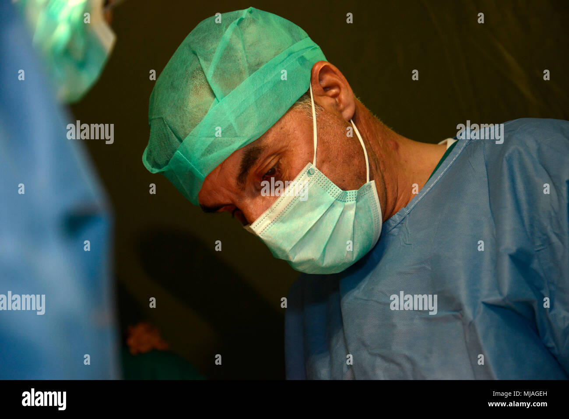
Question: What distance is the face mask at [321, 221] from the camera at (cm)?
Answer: 74.7 cm

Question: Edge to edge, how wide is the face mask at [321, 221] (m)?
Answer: 0.179 m

